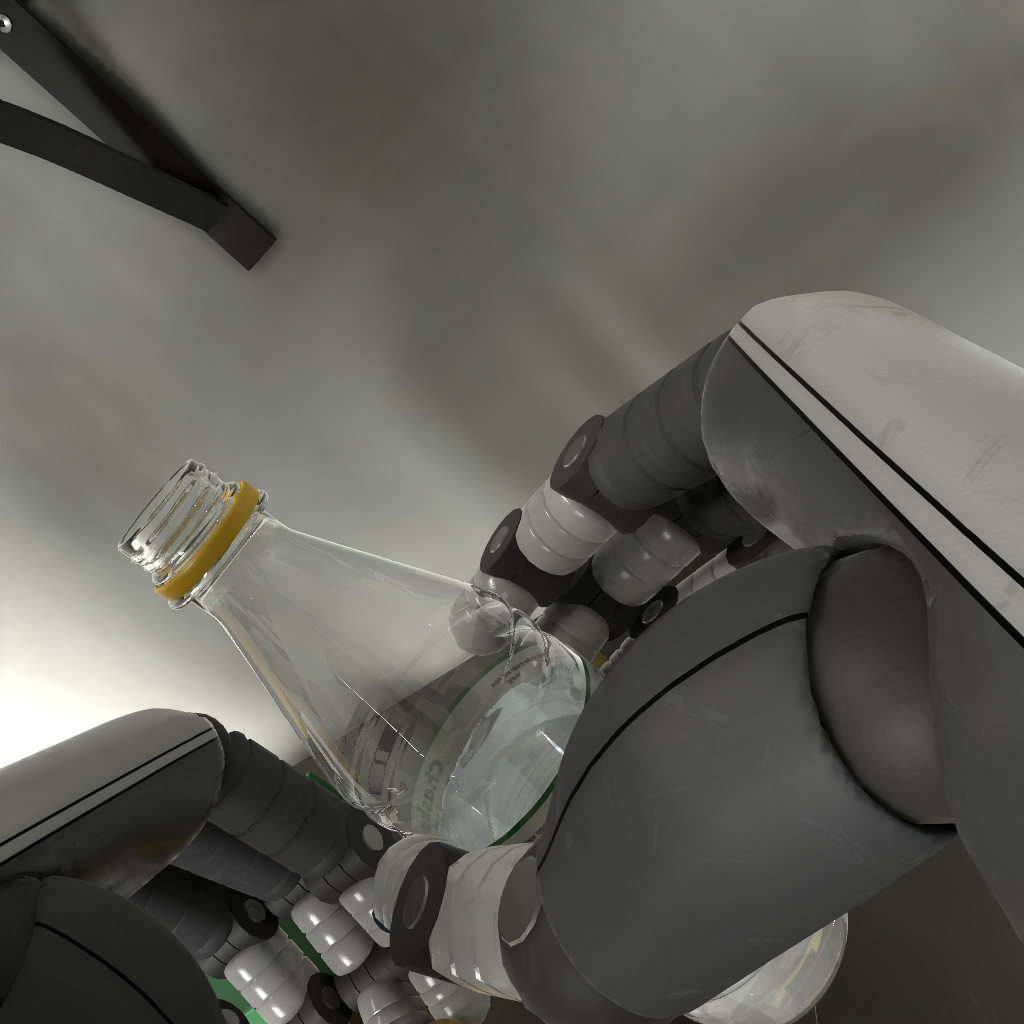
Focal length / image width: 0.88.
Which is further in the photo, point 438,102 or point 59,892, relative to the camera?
point 438,102

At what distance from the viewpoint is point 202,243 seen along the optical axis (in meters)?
0.451

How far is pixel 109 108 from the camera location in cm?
41.2

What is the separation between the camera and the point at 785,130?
382 millimetres

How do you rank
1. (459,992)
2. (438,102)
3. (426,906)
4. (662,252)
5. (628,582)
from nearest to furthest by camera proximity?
(426,906) < (628,582) < (459,992) < (438,102) < (662,252)

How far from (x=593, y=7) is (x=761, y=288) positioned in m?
0.142

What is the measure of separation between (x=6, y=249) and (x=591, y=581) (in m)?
0.388

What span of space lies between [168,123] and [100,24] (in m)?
0.045

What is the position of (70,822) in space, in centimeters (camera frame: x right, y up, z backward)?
(-10.0, -7.0, -20.6)

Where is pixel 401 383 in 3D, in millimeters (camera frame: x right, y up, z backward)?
(-59, 69, -484)

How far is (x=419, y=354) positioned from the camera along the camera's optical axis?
47.2cm

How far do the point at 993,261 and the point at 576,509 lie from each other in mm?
288

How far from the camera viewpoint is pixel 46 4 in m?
0.393

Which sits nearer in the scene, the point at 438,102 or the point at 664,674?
the point at 664,674

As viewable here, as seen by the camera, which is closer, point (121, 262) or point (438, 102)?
point (438, 102)

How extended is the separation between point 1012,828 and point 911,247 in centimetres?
37.9

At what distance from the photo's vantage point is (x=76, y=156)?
0.386 m

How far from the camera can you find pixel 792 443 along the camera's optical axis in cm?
12.8

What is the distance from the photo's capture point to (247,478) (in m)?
0.540

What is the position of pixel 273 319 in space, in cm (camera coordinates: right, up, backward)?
(-12.4, 10.0, -47.2)

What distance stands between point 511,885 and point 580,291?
0.342 meters

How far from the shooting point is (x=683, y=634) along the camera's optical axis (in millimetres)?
111

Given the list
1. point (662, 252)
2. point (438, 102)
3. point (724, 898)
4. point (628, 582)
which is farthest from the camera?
point (662, 252)
